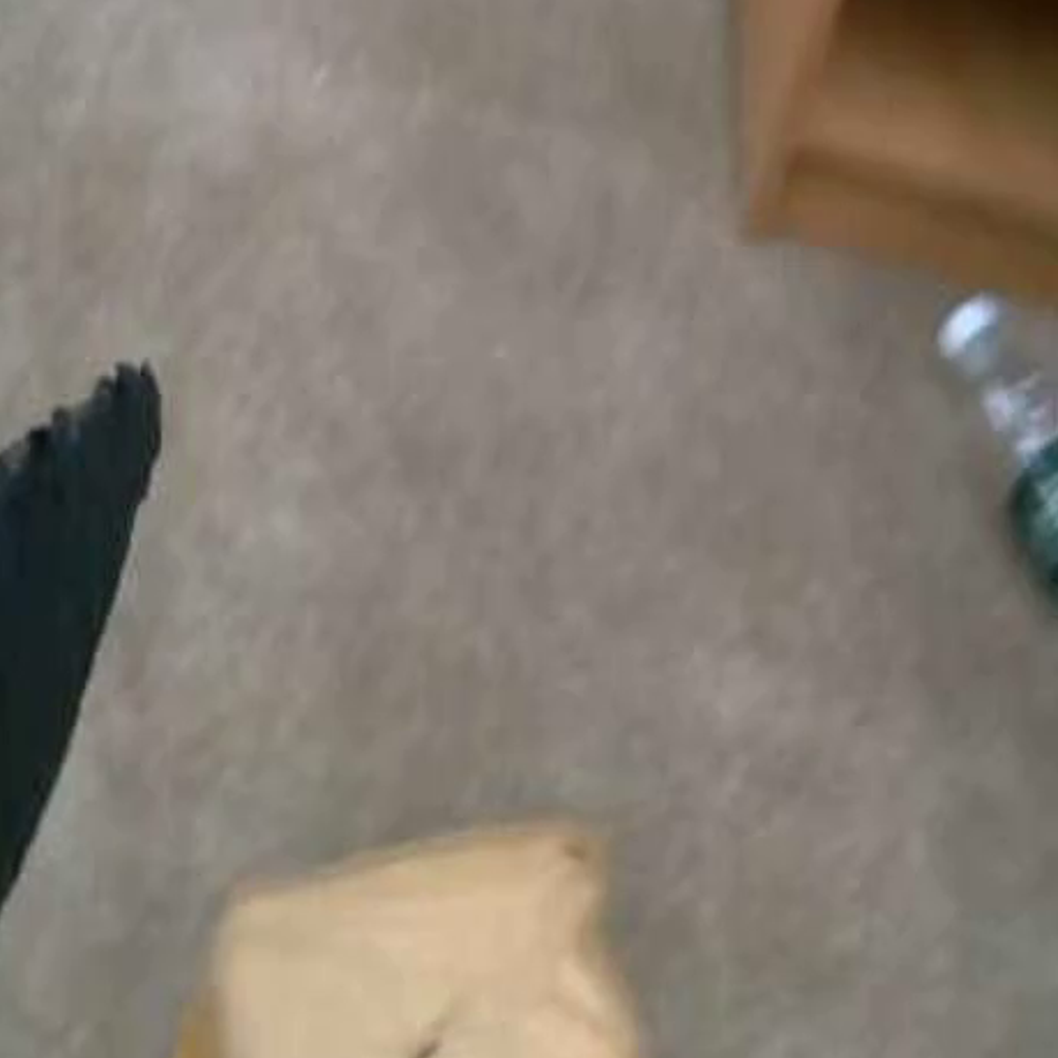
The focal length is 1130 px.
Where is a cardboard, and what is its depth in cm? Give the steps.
Location: (422, 990)
Edge pixels: (201, 979), (623, 979)
Span in the image = 623 − 201 = 422 px
Actual span ≈ 14.4 cm
Distance from the camera = focal length × actual span ÷ span in the image = 1130 × 14.4 ÷ 422 = 38.6 cm
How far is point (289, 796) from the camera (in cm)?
48.1
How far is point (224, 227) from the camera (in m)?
0.648
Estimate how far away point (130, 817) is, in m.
0.463
